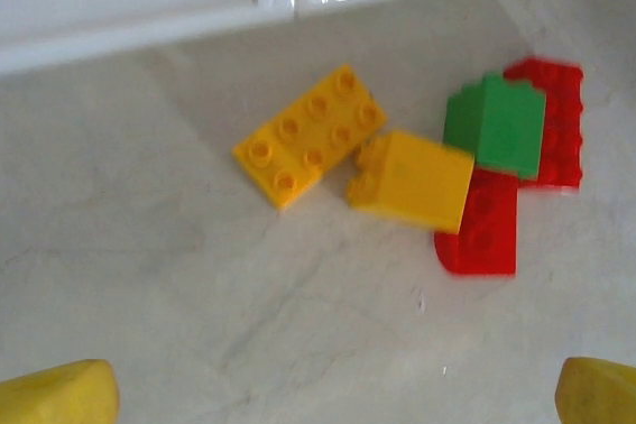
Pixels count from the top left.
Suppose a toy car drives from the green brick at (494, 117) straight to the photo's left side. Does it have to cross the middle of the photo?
yes
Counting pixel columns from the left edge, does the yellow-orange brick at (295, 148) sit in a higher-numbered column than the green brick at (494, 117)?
no
